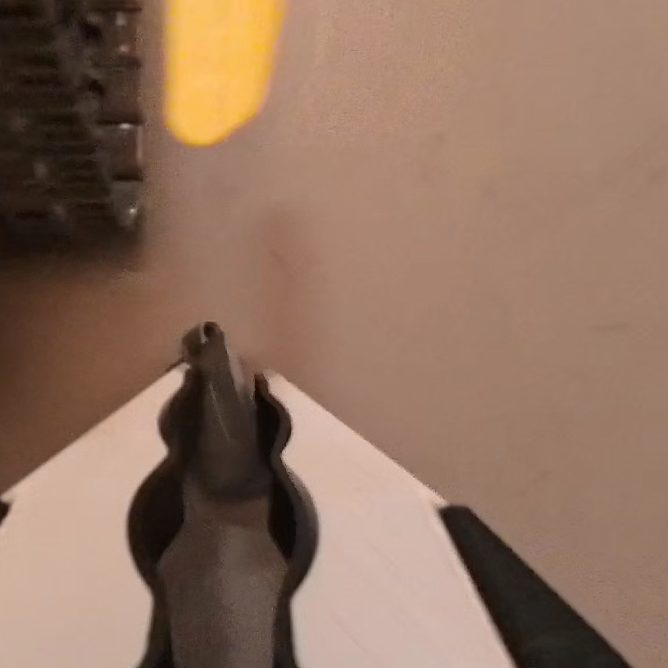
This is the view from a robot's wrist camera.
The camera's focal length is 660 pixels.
What's the depth to pixel (537, 289)?
Answer:
about 17.6 centimeters
If you stretched a string from the grey pin at (214, 420) straight to pixel (74, 653), how long would it be?
Answer:
about 9.4 centimeters
Estimate depth: the grey pin at (214, 420).
Answer:
about 15.8 centimeters
Pixel (647, 493) or pixel (74, 653), which one's closer?
Answer:
pixel (74, 653)
Could you work out the distance between pixel (647, 493) and pixel (184, 336)?
Answer:
about 12.5 centimeters
Which object has the greater depth, pixel (184, 336) or pixel (89, 654)?
Answer:
pixel (184, 336)
How far is pixel (458, 509) from me, looking through this camera?
Answer:
about 9.6 centimeters
Give me the depth of pixel (213, 115).
Answer:
about 8.0 centimeters
